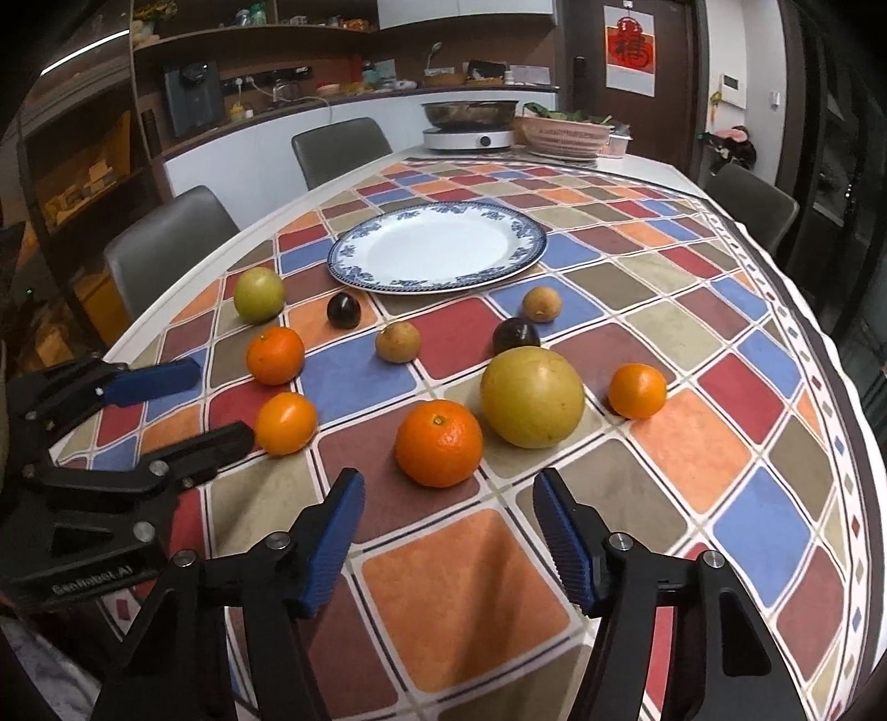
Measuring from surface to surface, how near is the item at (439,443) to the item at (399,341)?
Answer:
6.0 centimeters
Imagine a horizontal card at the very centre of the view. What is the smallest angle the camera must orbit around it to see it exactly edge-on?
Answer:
44 degrees
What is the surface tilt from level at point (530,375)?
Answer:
16 degrees
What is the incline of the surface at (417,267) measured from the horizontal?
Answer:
2 degrees
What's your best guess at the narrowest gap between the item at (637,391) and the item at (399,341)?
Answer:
11.3 centimeters
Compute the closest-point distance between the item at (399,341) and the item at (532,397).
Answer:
6.1 centimeters
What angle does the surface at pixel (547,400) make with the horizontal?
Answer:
37 degrees
